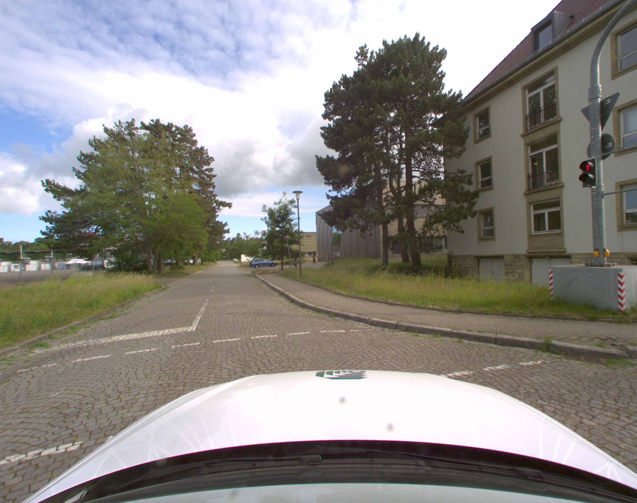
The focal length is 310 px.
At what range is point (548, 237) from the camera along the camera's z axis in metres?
16.6

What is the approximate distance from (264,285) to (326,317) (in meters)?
10.9

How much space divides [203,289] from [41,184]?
31993 millimetres

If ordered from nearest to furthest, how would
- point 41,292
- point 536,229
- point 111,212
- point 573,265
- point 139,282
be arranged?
point 573,265
point 41,292
point 139,282
point 536,229
point 111,212

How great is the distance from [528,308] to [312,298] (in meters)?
6.43

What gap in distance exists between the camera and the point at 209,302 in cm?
1107

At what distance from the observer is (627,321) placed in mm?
5530

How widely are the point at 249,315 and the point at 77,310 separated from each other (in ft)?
18.0

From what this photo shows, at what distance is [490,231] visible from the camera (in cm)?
2165

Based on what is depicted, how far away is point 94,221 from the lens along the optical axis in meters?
35.7

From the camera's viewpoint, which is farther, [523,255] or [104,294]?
[523,255]

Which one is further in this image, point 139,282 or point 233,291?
point 139,282

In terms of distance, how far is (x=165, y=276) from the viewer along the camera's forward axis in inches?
1205

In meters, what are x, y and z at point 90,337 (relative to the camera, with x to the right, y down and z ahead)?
(-4.93, 1.84, 6.95)

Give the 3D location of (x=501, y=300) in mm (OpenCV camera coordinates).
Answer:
(4578, 1205, 7325)

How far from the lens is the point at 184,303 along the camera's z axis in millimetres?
11238

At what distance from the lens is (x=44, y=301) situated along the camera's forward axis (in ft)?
35.6

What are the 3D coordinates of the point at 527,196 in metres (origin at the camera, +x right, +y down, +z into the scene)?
(12.65, -3.25, 17.70)

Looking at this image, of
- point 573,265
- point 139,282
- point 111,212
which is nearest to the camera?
point 573,265

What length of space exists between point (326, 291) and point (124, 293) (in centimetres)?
869

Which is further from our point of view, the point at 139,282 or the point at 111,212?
the point at 111,212

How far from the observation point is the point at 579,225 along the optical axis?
1502cm

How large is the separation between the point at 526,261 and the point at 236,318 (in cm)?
1795
